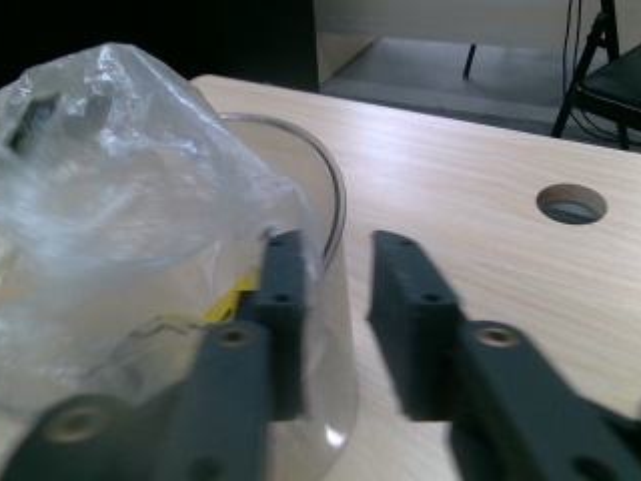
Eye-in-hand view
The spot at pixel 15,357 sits 6 inches from the camera.
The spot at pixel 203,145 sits 7 inches from the camera.
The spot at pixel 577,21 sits 47 inches from the camera.
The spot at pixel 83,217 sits 7 inches from the camera.
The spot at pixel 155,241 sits 7 inches from the camera.
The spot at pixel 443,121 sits 18 inches from the camera.
